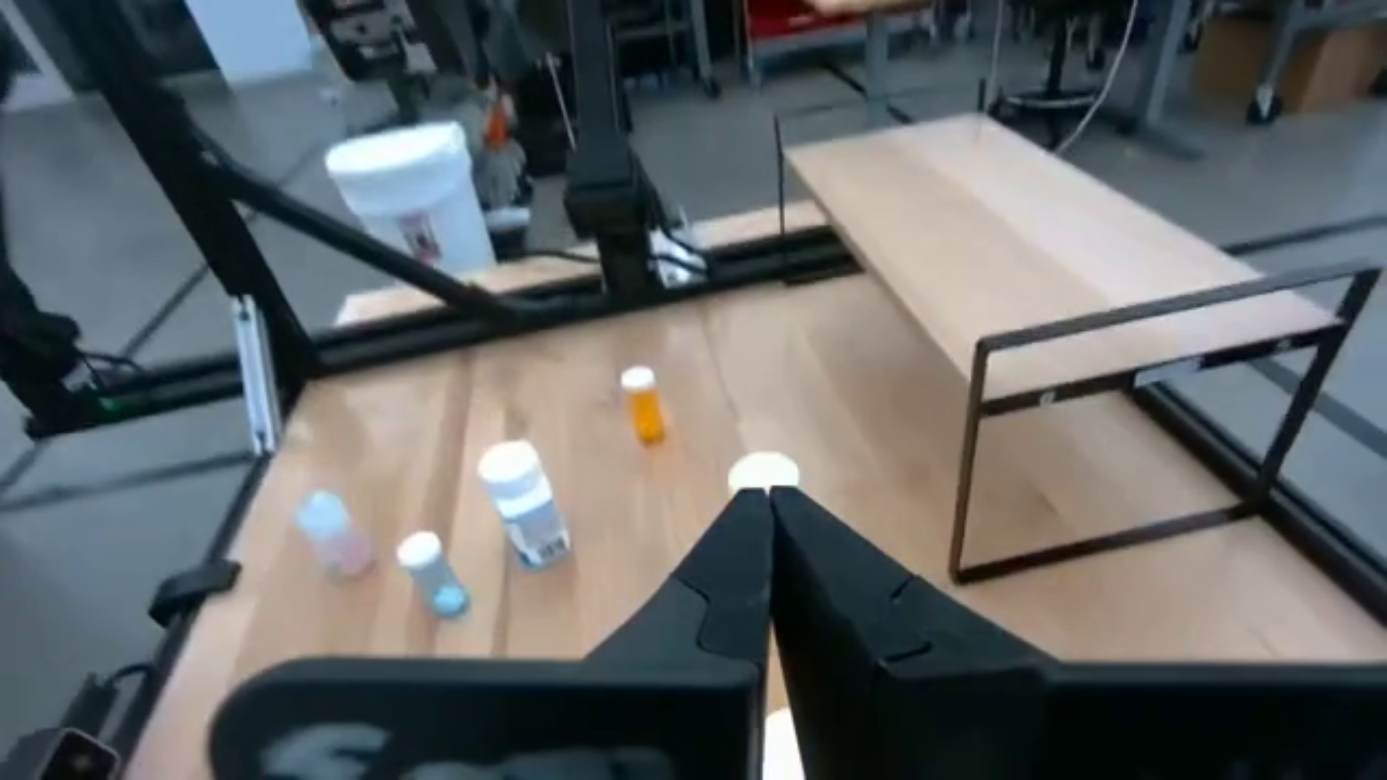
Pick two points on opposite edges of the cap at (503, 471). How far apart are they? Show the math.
Real size ≈ 3.8 cm
Edges: (483, 482), (537, 455)
Size in the image = √((537 − 483)² + (482 − 455)²) = 60 px
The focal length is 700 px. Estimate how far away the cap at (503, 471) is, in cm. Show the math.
Depth = focal length × real size ÷ size in the image = 700 × 3.8 ÷ 60 = 44.3 cm
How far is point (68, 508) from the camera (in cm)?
202.0
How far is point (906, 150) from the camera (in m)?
0.61
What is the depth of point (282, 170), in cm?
350.7
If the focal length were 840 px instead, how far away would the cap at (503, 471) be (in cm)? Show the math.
Depth = focal length × real size ÷ size in the image = 840 × 3.8 ÷ 60 = 53.2 cm
